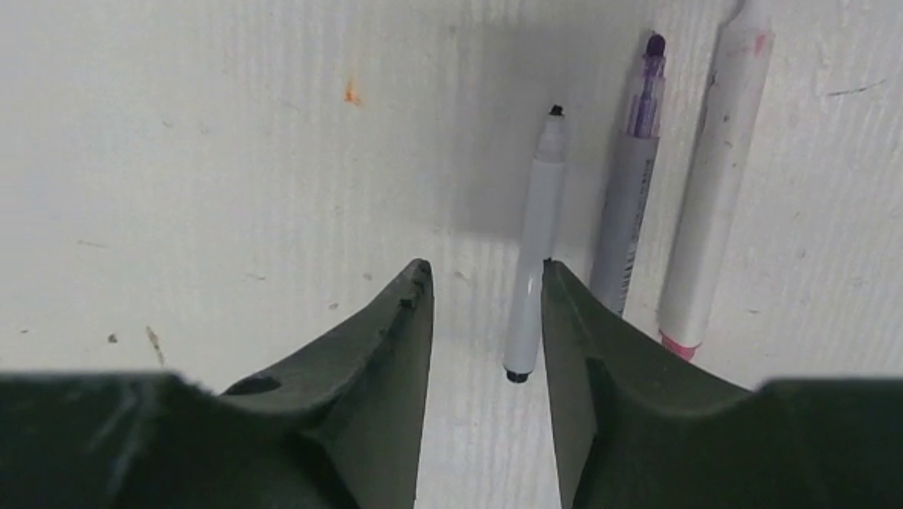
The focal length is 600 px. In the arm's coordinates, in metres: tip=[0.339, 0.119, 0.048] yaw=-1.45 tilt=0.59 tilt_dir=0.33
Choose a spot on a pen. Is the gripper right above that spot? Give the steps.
Pen: at (636, 151)
Going straight down, the gripper lands at: (502, 233)
Error right in the image ≈ 0.036 m
Error up in the image ≈ 0.028 m
Image right, in the arm's axes = (cos(yaw), sin(yaw)) = (cos(-1.45), sin(-1.45)) = (0.121, -0.993)
Image up, in the arm's axes = (-sin(yaw), cos(yaw)) = (0.993, 0.121)
Move = error right * image right + error up * image up = 0.036 * (0.121, -0.993) + 0.028 * (0.993, 0.121) = (0.032, -0.032) m
New position = tip + move = (0.339, 0.119) + (0.032, -0.032) = (0.371, 0.087) m
Distance to move = sqrt(0.032^2 + (-0.032)^2) = 0.045 m
Lined up (within 0.02 m)? 0.045 >= 0.02, so no
